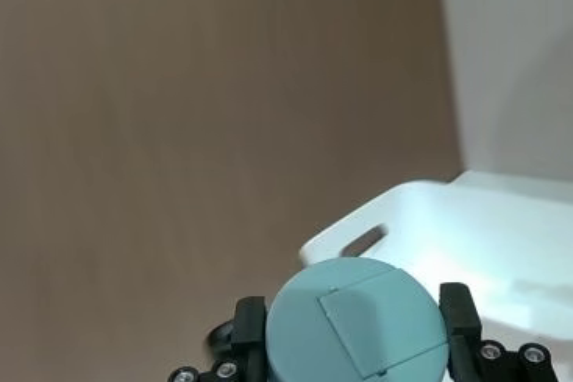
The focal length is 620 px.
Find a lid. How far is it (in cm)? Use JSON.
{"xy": [355, 331], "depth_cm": 16.5}
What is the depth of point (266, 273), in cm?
68.8
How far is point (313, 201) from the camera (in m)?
0.742
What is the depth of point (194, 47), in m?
0.603
